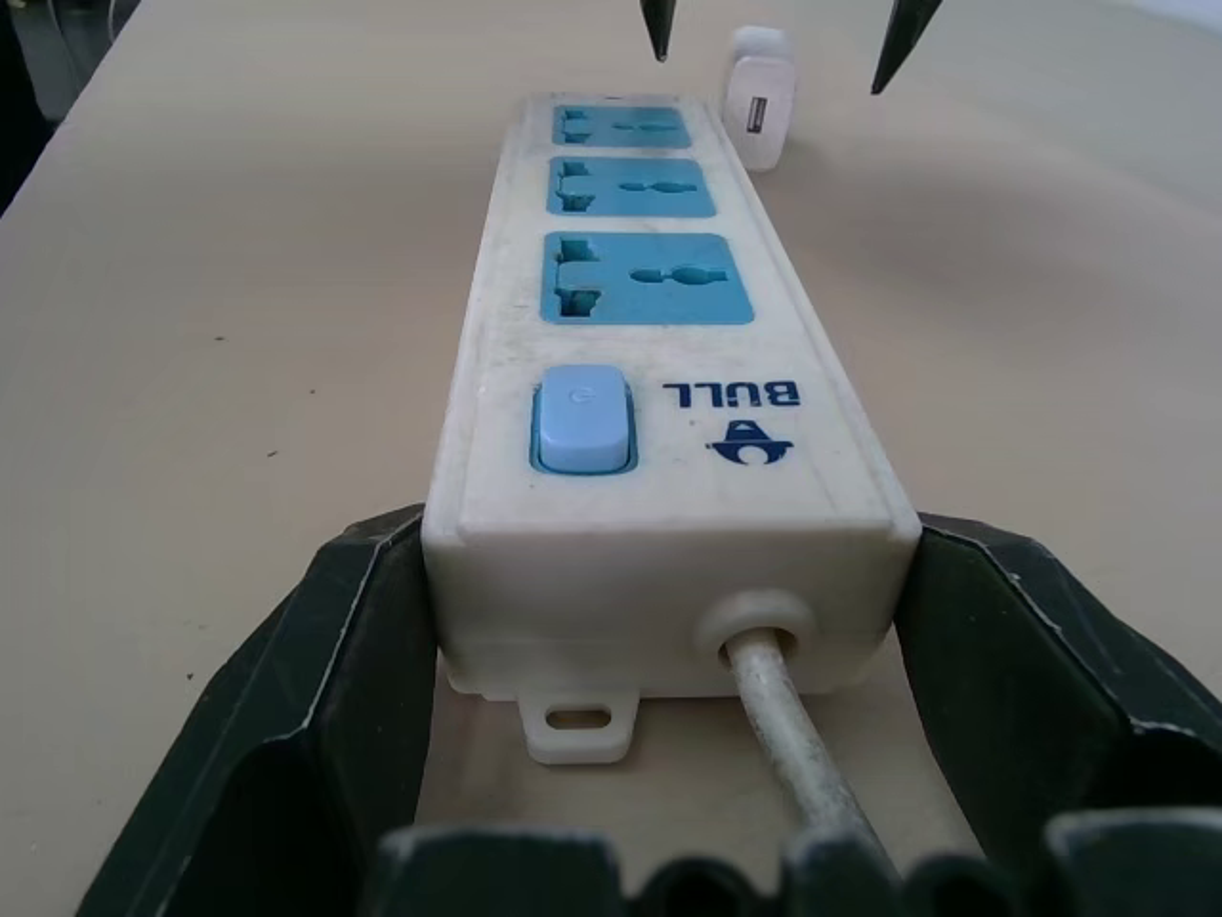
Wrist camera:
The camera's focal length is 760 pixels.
(1) On a crowded shelf, which would be easier to squeeze into a gap, the light blue switch button located at 583,400 or the power strip?
Solution: the light blue switch button
(2) Is this statement false or true: the power strip is larger than the light blue switch button located at 583,400 in real life?
Solution: true
(3) If fog creeps into the image from the top edge, which of the power strip or the white charger is swallowed first?
Solution: the white charger
(4) Moving straight at a fixed speed, which of the white charger or the light blue switch button located at 583,400 would take the camera more seconds to touch?
Solution: the white charger
(5) If a depth map placed the white charger at the distance where the light blue switch button located at 583,400 really is, would the mapped distance for the white charger be too high or too low?
Solution: too low
(6) If a banner gradually covered the image from the bottom up, which of the light blue switch button located at 583,400 or the white charger would be hidden first?
Solution: the light blue switch button
